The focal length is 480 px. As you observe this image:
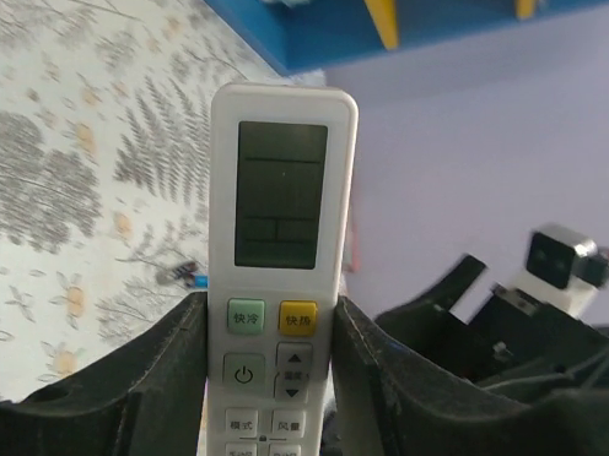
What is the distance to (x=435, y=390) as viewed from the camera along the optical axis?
7.7 centimetres

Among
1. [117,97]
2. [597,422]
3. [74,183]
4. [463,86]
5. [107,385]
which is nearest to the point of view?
[597,422]

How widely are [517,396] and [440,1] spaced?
0.414m

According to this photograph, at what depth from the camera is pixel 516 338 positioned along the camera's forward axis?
1.265 feet

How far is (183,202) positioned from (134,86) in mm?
92

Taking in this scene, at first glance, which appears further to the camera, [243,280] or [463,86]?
[463,86]

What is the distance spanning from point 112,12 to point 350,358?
30.3cm

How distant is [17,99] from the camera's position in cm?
23.7

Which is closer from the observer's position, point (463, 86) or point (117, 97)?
point (117, 97)

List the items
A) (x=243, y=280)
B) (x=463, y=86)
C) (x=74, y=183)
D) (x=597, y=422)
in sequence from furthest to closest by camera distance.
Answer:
1. (x=463, y=86)
2. (x=74, y=183)
3. (x=243, y=280)
4. (x=597, y=422)

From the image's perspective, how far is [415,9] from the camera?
1.782 ft

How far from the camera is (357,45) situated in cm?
56.2

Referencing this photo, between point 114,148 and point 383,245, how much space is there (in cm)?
57.9

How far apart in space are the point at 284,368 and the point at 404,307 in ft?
0.881

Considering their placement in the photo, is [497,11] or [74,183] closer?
[74,183]

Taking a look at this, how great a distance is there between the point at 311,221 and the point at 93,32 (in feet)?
0.817

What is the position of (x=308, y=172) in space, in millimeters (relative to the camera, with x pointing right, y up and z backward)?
(1, 13, -118)

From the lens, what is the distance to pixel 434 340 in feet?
1.342

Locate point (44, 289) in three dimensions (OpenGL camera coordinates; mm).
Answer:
(-135, -32, -240)

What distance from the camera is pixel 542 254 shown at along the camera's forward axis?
0.392m

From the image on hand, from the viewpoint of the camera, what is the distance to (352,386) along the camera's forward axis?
3.73 inches

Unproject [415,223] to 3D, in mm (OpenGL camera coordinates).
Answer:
(180, 7, -800)

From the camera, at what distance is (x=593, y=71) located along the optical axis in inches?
28.07
